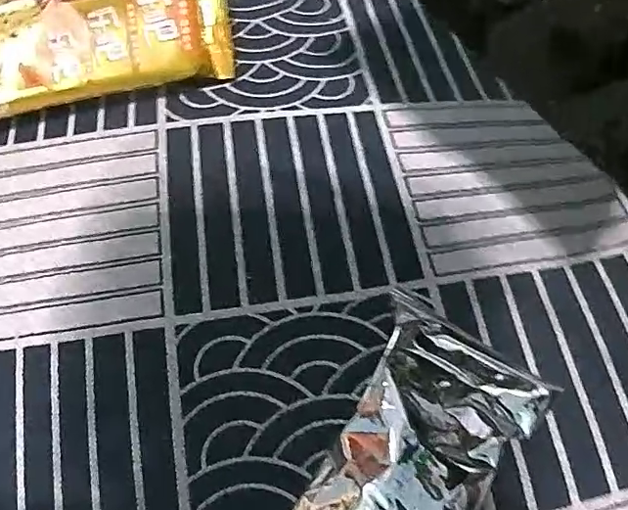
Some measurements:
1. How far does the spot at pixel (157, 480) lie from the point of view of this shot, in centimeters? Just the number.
13.7
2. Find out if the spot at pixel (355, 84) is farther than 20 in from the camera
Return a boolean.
false
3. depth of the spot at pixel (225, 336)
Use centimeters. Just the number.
15.9
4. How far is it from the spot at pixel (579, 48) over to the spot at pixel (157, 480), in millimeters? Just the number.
137
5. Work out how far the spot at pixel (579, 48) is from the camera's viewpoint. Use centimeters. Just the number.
10.8
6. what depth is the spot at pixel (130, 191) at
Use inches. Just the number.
7.1
